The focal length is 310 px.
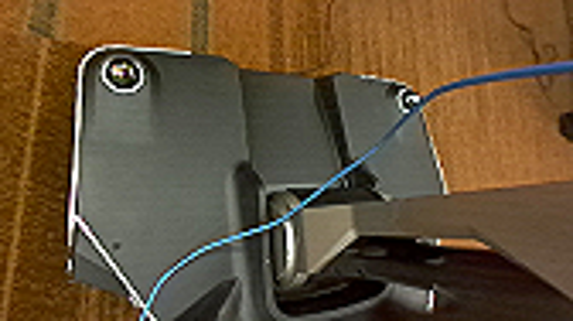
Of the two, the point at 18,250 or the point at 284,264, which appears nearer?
the point at 284,264

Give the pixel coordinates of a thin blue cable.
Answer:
(359,162)

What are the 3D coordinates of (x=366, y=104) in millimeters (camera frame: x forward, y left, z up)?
(623, -161, 114)

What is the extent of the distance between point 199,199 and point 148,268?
0.337ft

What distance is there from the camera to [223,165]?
1.479ft

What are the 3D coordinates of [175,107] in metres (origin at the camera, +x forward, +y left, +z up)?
(0.453, 0.162, 0.078)

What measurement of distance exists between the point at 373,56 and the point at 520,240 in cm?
96.6

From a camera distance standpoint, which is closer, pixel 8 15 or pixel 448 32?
pixel 8 15

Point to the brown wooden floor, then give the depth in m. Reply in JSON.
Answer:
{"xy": [530, 128], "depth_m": 1.350}

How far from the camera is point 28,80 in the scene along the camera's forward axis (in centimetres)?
62.2

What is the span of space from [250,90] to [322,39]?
1.680 feet

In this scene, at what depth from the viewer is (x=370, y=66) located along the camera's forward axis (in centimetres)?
102.9

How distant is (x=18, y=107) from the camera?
610mm

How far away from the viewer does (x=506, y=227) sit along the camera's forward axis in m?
0.191

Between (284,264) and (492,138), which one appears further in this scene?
(492,138)

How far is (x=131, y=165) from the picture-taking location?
1.336 ft

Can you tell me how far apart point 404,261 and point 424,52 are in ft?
3.358

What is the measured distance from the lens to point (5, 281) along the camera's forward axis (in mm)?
561

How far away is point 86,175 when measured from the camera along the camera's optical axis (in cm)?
38.4
